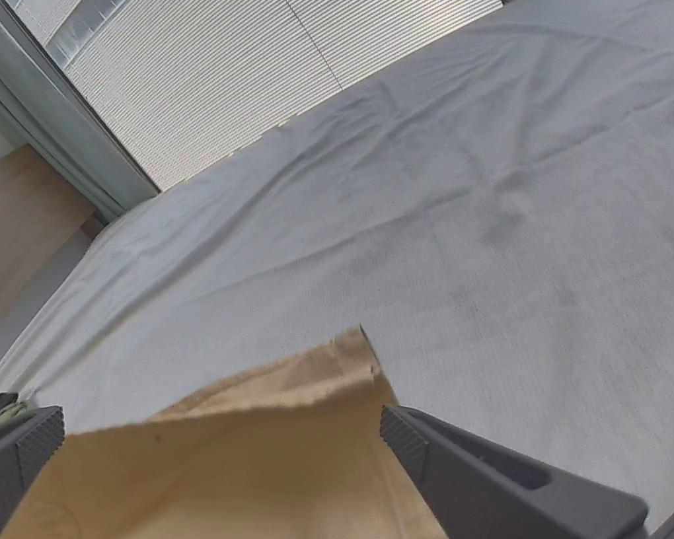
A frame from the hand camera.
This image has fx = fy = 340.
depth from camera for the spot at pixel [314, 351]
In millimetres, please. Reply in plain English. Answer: Estimated at 261 mm.
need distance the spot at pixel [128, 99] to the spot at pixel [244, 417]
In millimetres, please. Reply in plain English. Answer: 1186 mm or so.
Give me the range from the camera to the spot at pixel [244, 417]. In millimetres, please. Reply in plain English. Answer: Roughly 194 mm from the viewpoint.
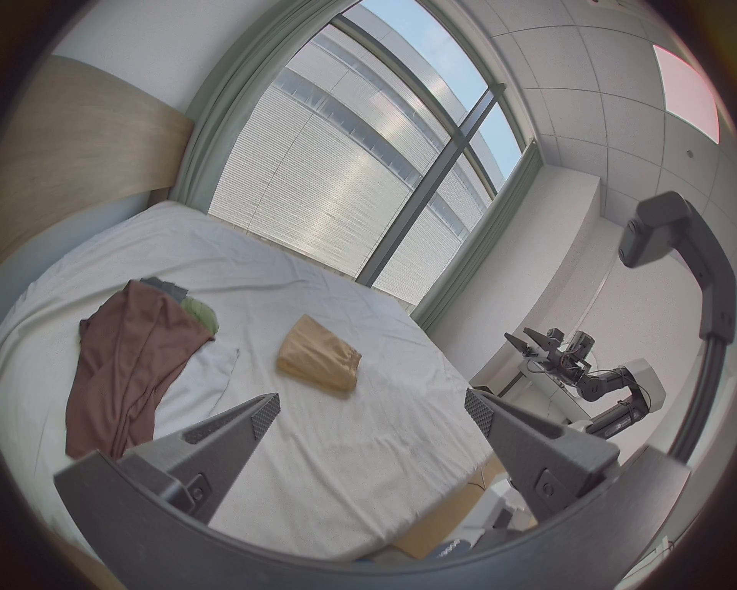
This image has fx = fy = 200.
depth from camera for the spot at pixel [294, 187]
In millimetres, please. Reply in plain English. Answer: Estimated at 1206 mm.
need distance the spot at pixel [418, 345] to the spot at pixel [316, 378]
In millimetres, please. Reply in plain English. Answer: 870 mm or so.
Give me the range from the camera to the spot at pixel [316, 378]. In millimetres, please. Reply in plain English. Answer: Roughly 516 mm from the viewpoint.
